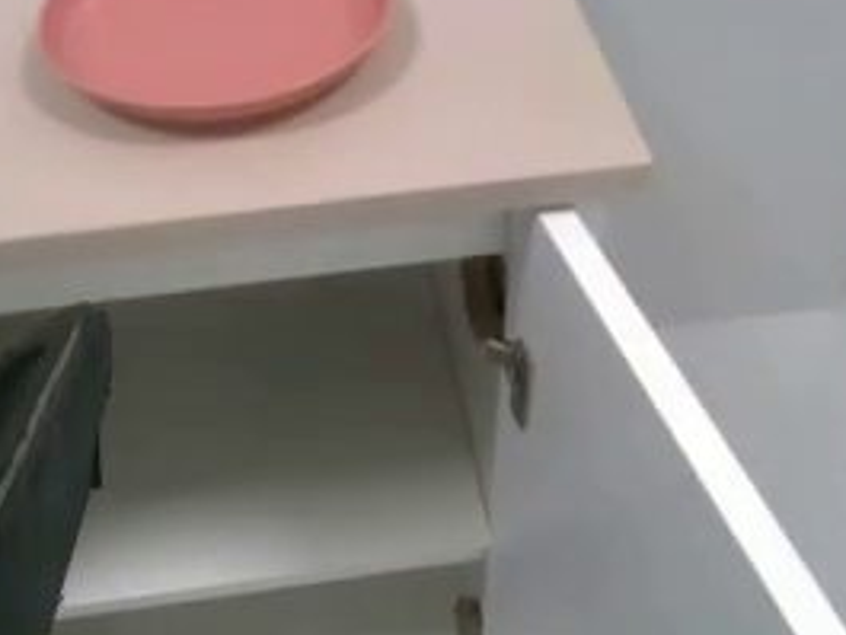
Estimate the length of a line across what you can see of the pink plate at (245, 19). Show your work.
True size ≈ 17.2 cm
Opposite edges: (39, 34), (390, 9)
Size in the image = sqrt((390 - 39)^2 + (34 - 9)^2) = 352 px
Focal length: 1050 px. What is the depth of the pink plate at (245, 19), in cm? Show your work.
Distance = focal length * true size / size in the image = 1050 * 17.2 / 352 = 51.3 cm
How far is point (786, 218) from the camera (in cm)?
138.9
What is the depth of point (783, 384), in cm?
134.9
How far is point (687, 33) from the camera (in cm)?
113.2
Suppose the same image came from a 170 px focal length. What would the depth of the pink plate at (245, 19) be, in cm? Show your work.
Distance = focal length * true size / size in the image = 170 * 17.2 / 352 = 8.3 cm
